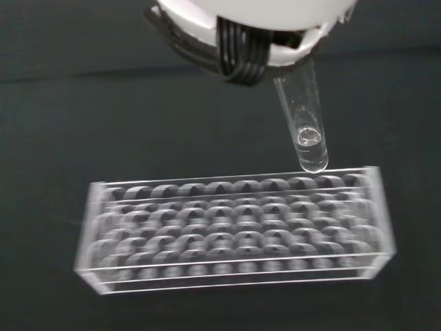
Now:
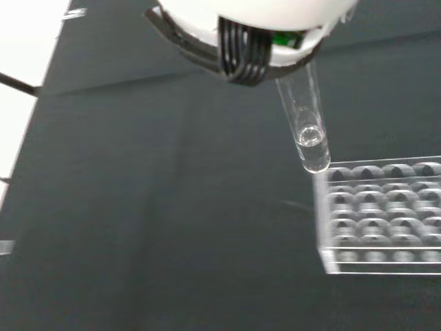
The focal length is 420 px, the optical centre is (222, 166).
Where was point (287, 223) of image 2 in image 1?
[70, 244]
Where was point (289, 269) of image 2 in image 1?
[64, 293]
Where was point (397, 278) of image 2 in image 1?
[166, 293]
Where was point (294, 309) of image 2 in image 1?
out of view
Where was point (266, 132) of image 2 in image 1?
[61, 150]
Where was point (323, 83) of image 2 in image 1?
[124, 103]
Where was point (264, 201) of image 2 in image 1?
[49, 221]
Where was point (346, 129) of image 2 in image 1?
[140, 150]
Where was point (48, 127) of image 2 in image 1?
out of view
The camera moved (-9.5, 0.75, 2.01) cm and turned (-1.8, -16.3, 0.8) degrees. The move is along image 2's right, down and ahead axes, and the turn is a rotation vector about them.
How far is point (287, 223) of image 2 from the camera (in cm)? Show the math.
In image 1: (70, 244)
Lens distortion: small
With the camera's turn undone = (70, 244) rotated by (1.8, 16.3, -0.8) degrees = (197, 227)
Shift in x = 197 - 287 = -90 px
Pixels from centre = 197 - 222 = -25 px
Depth = (focal length · move right - pixels from centre · move ahead) / shift = (420 · (-9.5) - (-25) · 2.01) / (-90) = (-3990 - (-50.25)) / (-90) = -3939.75 / (-90) = 43.8 cm
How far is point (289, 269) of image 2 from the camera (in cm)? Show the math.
In image 1: (64, 293)
Lens distortion: small
With the camera's turn undone = (64, 293) rotated by (1.8, 16.3, -0.8) degrees = (193, 273)
Shift in x = 193 - 289 = -96 px
Pixels from centre = 193 - 222 = -29 px
Depth = (focal length · move right - pixels from centre · move ahead) / shift = (420 · (-9.5) - (-29) · 2.01) / (-96) = (-3990 - (-58.29)) / (-96) = -3931.71 / (-96) = 41.0 cm
